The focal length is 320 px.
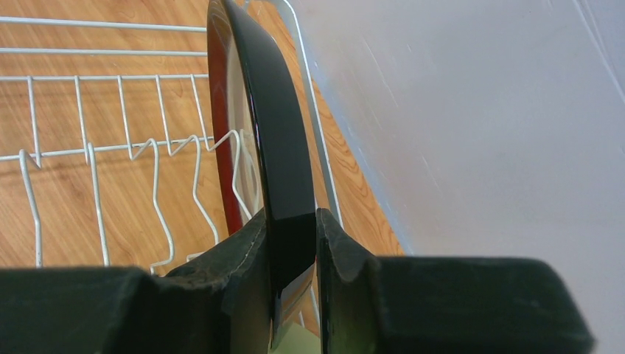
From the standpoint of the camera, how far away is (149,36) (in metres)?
0.302

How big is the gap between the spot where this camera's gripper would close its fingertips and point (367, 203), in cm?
23.2

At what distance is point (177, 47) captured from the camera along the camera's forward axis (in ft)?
1.022

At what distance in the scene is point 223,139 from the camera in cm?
26.1

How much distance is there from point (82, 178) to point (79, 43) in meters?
0.121

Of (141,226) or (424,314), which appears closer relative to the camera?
(424,314)

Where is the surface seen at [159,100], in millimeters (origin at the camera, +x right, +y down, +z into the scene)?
(-140, -70, 294)

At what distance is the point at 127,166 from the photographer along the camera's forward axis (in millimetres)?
272

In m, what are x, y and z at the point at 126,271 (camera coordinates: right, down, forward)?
(-0.022, 0.012, 0.039)

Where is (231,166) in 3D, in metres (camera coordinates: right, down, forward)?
(-0.066, -0.008, 0.269)

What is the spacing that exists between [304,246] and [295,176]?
2.6 centimetres

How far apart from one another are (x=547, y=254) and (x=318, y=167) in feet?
0.712

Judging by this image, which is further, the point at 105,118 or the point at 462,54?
the point at 105,118

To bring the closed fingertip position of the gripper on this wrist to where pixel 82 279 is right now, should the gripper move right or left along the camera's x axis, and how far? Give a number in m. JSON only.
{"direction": "left", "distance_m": 0.019}

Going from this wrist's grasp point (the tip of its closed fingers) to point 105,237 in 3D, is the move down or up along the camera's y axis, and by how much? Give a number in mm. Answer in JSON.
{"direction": "down", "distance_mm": 32}

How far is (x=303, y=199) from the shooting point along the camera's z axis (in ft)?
0.374

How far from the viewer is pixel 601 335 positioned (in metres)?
0.238

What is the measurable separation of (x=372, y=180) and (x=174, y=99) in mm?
230

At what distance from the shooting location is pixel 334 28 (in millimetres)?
325

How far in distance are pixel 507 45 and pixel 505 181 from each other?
0.102 meters

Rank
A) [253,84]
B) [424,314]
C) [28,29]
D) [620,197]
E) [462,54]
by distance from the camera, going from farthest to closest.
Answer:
[28,29] > [462,54] > [620,197] > [253,84] > [424,314]

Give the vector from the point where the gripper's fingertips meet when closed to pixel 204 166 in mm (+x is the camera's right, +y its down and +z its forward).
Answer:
(-93, -26, 150)

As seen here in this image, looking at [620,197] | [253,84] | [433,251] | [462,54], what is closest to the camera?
[253,84]

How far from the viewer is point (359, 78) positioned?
1.074 ft

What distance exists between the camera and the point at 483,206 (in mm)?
274

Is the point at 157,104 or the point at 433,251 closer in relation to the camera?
the point at 157,104

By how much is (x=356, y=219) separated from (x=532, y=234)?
165 millimetres
